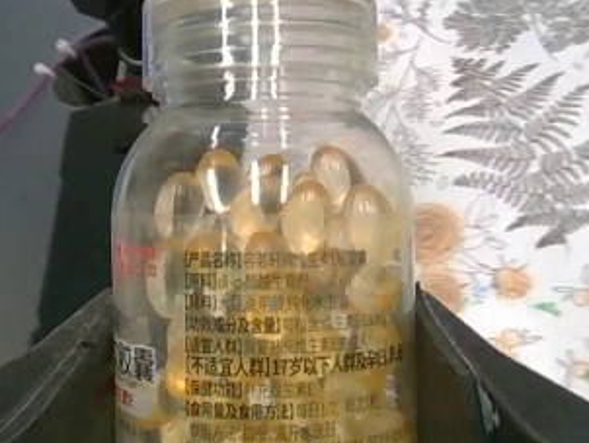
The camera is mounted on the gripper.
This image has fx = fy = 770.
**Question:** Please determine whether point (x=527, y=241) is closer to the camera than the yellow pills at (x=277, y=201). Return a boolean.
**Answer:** false

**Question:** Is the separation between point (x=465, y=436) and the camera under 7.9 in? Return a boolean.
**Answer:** true

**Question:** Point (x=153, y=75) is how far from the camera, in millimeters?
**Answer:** 120 mm

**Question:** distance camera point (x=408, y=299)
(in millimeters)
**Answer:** 123 mm

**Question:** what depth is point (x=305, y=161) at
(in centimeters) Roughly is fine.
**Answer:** 11 cm

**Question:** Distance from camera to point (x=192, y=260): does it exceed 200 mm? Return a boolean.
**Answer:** false

